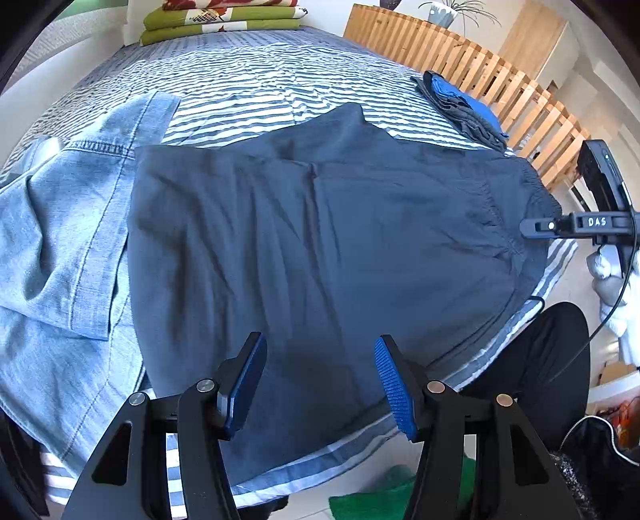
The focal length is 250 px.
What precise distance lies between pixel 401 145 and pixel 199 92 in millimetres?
388

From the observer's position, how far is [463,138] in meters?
0.442

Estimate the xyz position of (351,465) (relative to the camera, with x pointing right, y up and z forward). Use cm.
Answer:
(2.0, -12.3, 12.2)

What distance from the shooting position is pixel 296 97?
365 millimetres

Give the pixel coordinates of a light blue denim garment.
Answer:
(60, 239)

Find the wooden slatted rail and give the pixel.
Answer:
(499, 80)

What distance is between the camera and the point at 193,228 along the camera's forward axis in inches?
6.62

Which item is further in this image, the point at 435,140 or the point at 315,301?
the point at 435,140

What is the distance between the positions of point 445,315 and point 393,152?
213 millimetres

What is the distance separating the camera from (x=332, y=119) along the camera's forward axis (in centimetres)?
29.1

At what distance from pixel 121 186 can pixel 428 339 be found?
295 mm

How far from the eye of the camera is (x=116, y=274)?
0.431ft

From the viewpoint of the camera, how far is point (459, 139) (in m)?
0.428

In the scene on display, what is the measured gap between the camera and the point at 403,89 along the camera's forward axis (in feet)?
1.705

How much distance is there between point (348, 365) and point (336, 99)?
467 mm

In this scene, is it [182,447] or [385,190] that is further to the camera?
[385,190]

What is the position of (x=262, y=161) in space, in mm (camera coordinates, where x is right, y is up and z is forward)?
(-57, 110, 223)

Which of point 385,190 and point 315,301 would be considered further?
point 385,190

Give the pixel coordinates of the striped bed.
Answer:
(260, 80)

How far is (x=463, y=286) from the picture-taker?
210 millimetres
